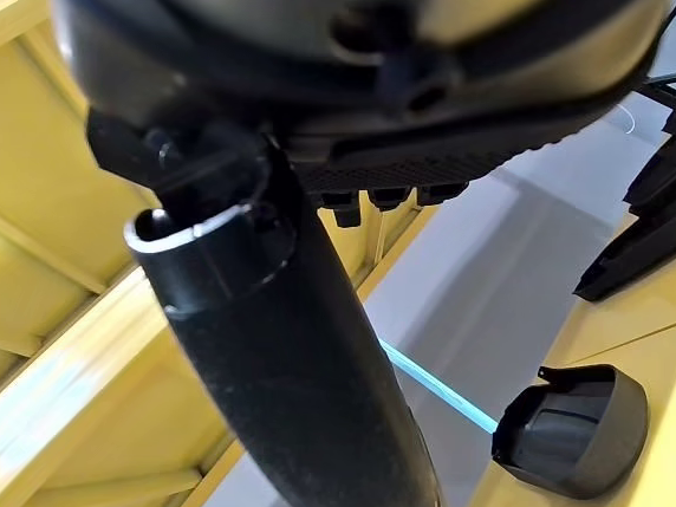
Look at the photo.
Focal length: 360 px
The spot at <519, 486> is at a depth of 43.0 cm.
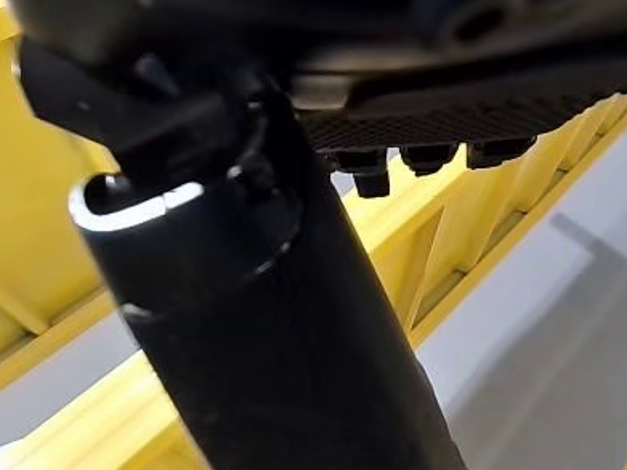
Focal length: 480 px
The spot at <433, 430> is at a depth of 7.1 cm.
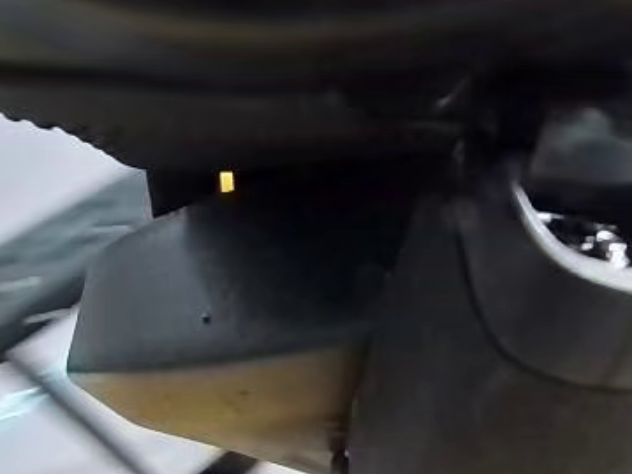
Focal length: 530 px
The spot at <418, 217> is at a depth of 6.4 cm.
